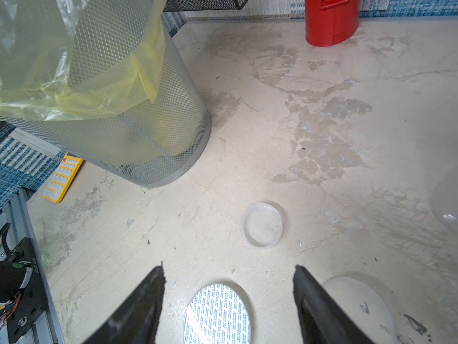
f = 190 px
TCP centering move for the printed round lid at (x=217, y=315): left: 1.5 cm, then down: 15.7 cm
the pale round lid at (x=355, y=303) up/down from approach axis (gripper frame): down: 11.0 cm
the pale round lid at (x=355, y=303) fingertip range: 17.6 cm
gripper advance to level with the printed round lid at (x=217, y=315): 7.0 cm
